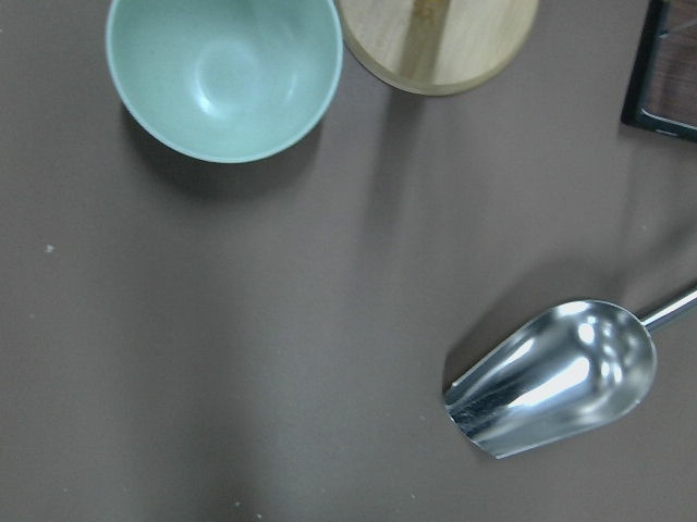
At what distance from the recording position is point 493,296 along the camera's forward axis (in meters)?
0.37

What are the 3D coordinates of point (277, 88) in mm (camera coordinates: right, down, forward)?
(-48, -113, 333)

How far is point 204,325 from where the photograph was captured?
1.171 feet

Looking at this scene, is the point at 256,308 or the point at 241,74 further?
the point at 256,308

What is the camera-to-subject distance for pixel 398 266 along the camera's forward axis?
36.5 cm

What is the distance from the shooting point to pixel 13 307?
1.128 ft

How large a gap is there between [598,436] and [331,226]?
0.873 feet

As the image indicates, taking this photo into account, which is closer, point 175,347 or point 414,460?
point 175,347

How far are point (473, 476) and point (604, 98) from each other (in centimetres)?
30.0

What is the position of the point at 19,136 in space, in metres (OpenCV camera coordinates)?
(-0.219, -0.081, 0.332)

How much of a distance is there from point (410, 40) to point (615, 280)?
233mm

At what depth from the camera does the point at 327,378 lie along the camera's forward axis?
1.211 feet

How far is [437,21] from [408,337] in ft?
0.73

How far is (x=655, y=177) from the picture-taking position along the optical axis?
1.232 ft

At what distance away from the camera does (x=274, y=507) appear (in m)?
0.38

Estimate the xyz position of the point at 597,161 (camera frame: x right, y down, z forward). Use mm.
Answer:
(182, -72, 370)

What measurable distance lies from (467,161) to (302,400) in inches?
8.32

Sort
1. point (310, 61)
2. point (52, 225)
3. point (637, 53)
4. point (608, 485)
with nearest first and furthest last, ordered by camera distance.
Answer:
point (310, 61) < point (52, 225) < point (637, 53) < point (608, 485)

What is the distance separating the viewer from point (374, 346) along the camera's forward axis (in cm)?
37.0

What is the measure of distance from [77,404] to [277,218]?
0.633ft

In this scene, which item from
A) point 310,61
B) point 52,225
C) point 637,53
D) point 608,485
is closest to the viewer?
point 310,61

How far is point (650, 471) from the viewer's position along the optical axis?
1.314 ft

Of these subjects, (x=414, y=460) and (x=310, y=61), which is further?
(x=414, y=460)
